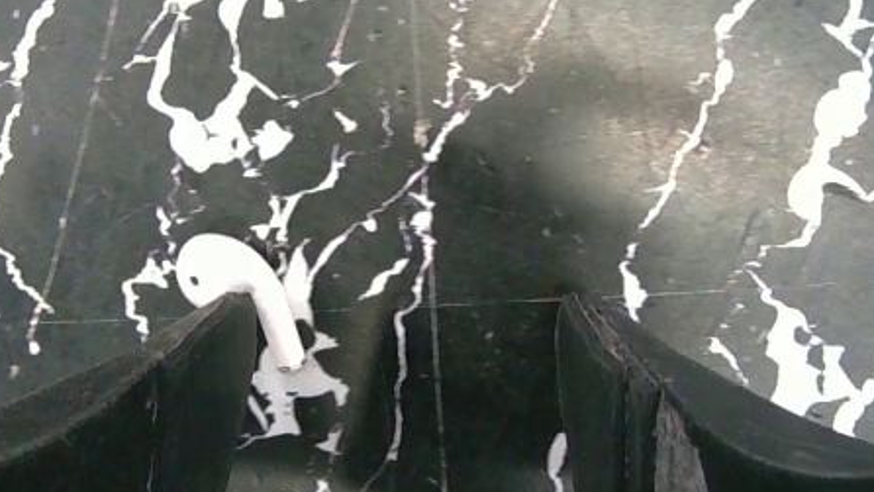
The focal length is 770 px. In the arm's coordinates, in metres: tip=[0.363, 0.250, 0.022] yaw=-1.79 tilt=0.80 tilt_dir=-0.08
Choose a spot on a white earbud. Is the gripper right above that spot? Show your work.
White earbud: at (216, 263)
Where the gripper would land: (409, 301)
Offset right in the picture ≈ -0.039 m
Offset up in the picture ≈ 0.007 m
Picture right, in the arm's axes = (cos(yaw), sin(yaw)) = (cos(-1.79), sin(-1.79)) = (-0.217, -0.976)
Picture up, in the arm's axes = (-sin(yaw), cos(yaw)) = (0.976, -0.217)
Move = offset right × picture right + offset up × picture up = -0.039 × (-0.217, -0.976) + 0.007 × (0.976, -0.217) = (0.015, 0.037) m
New position = tip + move = (0.363, 0.250) + (0.015, 0.037) = (0.378, 0.287) m
Length of the move = √(0.015² + 0.037²) = 0.040 m
Lined up (within 0.02 m)? 0.040 ≥ 0.02, so no
